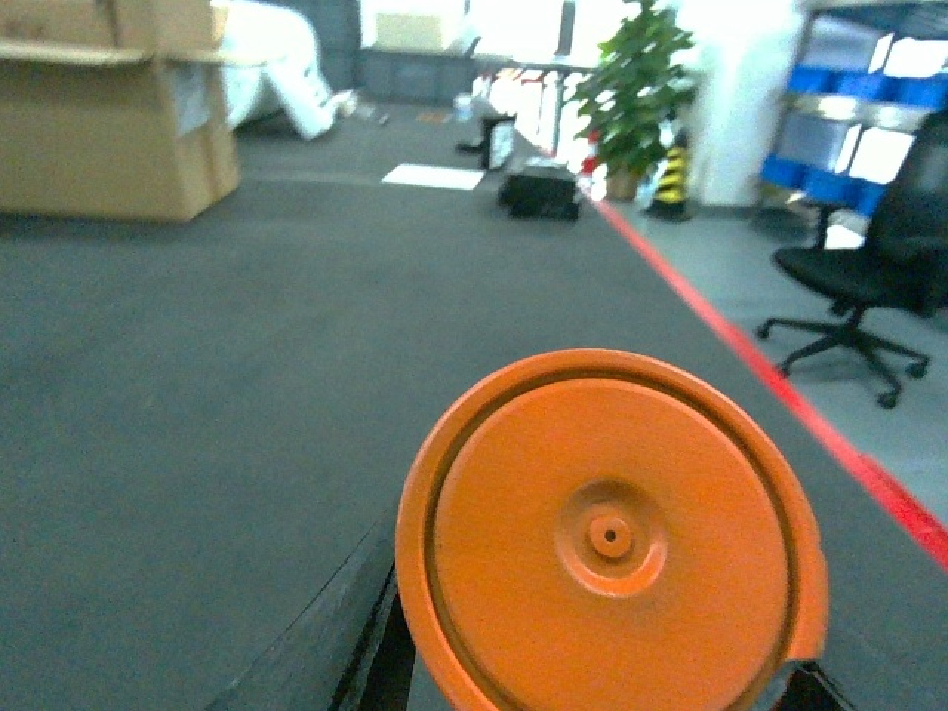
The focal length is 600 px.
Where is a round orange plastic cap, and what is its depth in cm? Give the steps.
Location: (608, 541)
Edges: (397, 530), (816, 530)
Apparent size = 816 - 397 = 419 px
True size: about 4.8 cm
Depth = focal length * true size / apparent size = 600 * 4.8 / 419 = 6.9 cm
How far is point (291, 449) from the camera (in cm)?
49.5
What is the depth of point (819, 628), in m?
0.064
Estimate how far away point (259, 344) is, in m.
0.651
